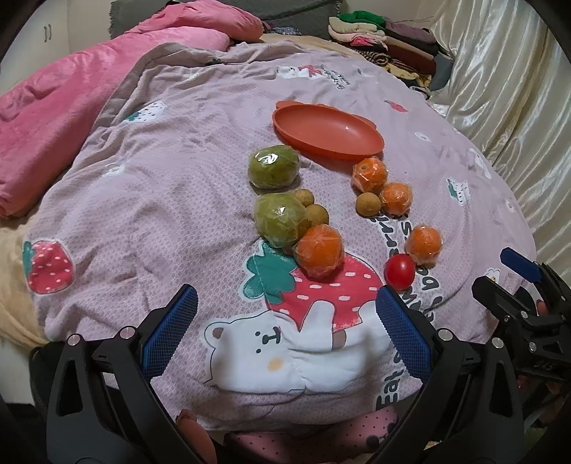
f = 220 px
### Does the gap between the lens and the red tomato at pixel x=400, y=270 exceed 7 centimetres? True or false?
true

### In this image, is the surface at x=125, y=204 over 30 centimetres away from the camera? True or false?
false

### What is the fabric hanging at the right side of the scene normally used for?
Covering a window

### Give me the range from the camera to the surface at x=157, y=304. No need to be exact.
roughly 14 centimetres

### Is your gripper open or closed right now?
The gripper is open.

### Which is nearer to the camera, would you say: the empty orange plate at pixel x=327, y=130 or the surface at x=463, y=152?
the empty orange plate at pixel x=327, y=130

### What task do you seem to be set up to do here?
Picking up fruit and vegetables

